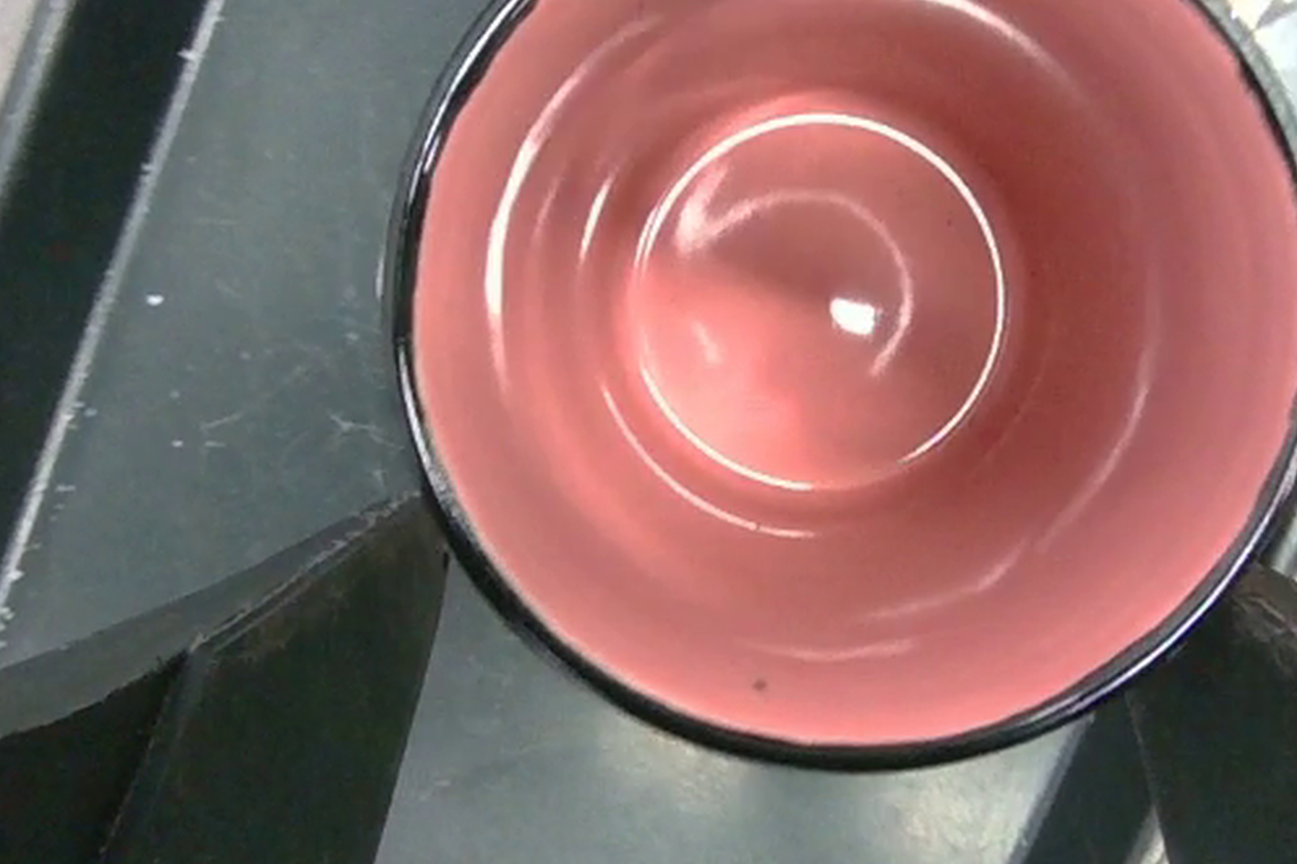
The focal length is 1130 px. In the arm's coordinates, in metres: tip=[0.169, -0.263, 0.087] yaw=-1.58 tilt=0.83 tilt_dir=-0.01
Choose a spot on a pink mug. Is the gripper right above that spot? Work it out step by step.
Pink mug: pixel (859, 283)
Going straight down, the gripper lands at: (771, 528)
Gap right in the image ≈ 0.011 m
Gap up in the image ≈ 0.032 m
Image right, in the arm's axes = (cos(yaw), sin(yaw)) = (cos(-1.58), sin(-1.58)) = (-0.009, -1.000)
Image up, in the arm's axes = (-sin(yaw), cos(yaw)) = (1.000, -0.009)
Move = gap right · image right + gap up · image up = 0.011 · (-0.009, -1.000) + 0.032 · (1.000, -0.009) = (0.032, -0.011) m
Target = tip + move = (0.169, -0.263) + (0.032, -0.011) = (0.201, -0.274) m
Length of the move = √(0.032² + (-0.011)²) = 0.034 m
Lined up (within 0.02 m)? 0.034 ≥ 0.02, so no
